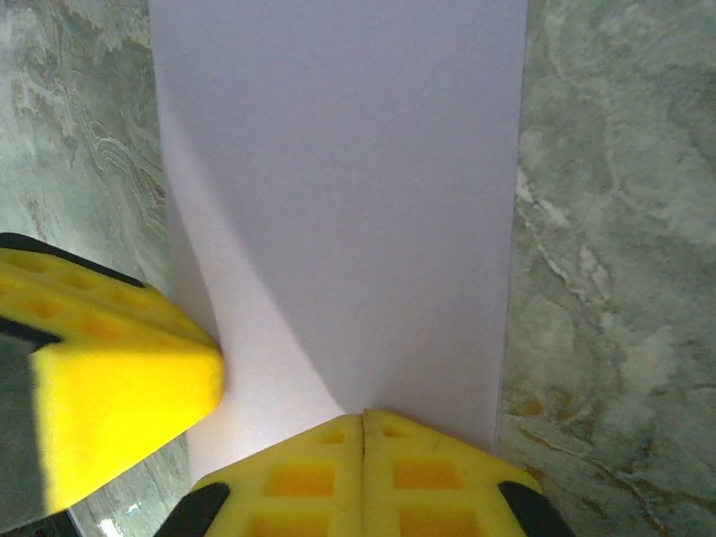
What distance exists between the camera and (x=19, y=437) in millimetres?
81

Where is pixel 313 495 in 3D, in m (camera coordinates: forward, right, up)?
(0.072, -0.008, -0.037)

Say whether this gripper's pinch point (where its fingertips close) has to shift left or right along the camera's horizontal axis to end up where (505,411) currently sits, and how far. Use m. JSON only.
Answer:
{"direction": "right", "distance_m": 0.024}

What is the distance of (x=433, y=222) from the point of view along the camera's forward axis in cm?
7.7

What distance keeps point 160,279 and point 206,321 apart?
0.034m

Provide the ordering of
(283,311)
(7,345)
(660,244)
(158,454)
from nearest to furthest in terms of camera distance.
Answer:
1. (660,244)
2. (7,345)
3. (283,311)
4. (158,454)

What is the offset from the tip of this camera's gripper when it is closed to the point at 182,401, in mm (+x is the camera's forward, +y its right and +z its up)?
(8, -42, 5)

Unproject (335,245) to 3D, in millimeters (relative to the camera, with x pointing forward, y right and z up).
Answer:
(94, -5, 5)

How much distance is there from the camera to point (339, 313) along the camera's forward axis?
9.6cm

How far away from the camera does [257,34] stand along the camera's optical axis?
0.101m

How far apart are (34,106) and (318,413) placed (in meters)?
0.233

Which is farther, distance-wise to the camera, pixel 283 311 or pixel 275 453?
pixel 283 311

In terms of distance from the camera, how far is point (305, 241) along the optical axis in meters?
0.100

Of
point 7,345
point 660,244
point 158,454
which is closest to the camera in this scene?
point 660,244

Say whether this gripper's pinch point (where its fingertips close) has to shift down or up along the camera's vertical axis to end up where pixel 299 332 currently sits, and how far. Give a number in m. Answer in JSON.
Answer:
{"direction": "up", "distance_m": 0.020}

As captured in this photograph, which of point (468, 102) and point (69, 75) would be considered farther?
point (69, 75)

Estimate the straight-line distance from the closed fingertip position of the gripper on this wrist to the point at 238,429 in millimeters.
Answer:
54

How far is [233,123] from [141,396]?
0.225 ft

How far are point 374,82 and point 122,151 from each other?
12.1 centimetres

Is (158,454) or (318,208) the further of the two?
(158,454)

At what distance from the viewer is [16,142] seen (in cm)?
26.0

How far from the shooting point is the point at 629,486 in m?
0.063

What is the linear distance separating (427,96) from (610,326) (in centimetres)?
4.6

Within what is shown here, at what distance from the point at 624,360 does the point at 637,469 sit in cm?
1.6

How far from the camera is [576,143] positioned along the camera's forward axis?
0.060 m

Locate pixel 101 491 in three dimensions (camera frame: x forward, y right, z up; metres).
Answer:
(0.254, -0.152, -0.131)

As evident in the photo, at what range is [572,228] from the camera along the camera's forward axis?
0.205ft
